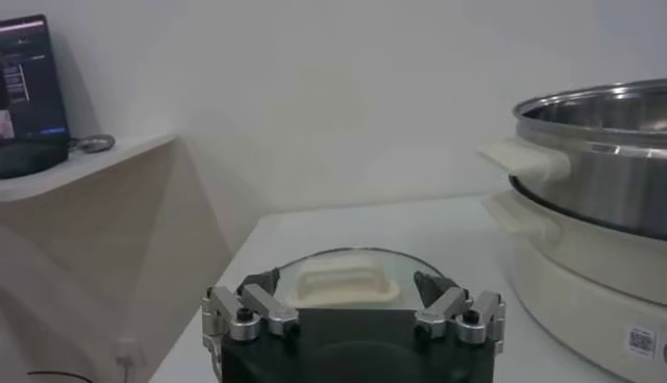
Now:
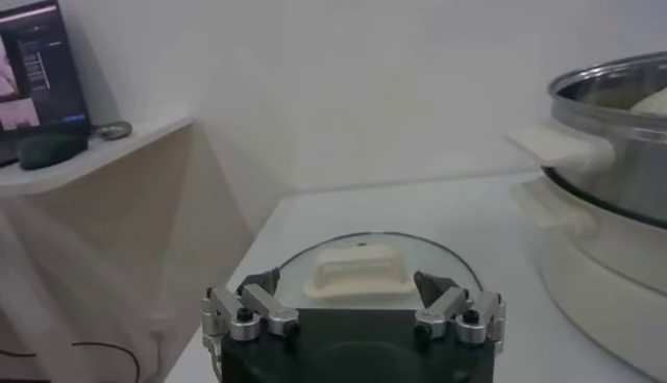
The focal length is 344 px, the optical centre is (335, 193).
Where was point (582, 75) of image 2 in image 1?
[542, 101]
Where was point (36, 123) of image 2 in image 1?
[11, 135]
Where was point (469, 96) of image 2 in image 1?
[443, 121]
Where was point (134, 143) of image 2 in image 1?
[118, 155]
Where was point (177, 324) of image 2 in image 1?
[147, 348]
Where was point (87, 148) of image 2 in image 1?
[67, 159]
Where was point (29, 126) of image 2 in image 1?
[3, 138]
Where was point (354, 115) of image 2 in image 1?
[336, 136]
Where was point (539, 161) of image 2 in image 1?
[507, 171]
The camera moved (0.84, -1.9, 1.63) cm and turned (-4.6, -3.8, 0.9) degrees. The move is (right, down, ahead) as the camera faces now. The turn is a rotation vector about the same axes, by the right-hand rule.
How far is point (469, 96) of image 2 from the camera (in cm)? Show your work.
In image 1: (443, 121)
Lens distortion: small
Without the rotation = (443, 121) rotated by (4.6, 3.8, -0.9) degrees = (470, 88)
Shift in y = 88 - 96 = -8 px, too small to triangulate
Depth ≈ 61.9 cm
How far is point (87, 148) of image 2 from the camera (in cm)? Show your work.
In image 1: (67, 159)
Lens distortion: small
Without the rotation = (67, 159) rotated by (4.6, 3.8, -0.9) degrees = (99, 137)
Shift in x = 99 - 87 = 12 px
Pixels from centre = 99 - 335 = -236 px
Depth = (focal length * move right - pixels from centre * move ahead) / shift = (344 * 0.84 - (-236) * 1.63) / 12 = (288.96 - (-384.68)) / 12 = 673.64 / 12 = 56.1 cm
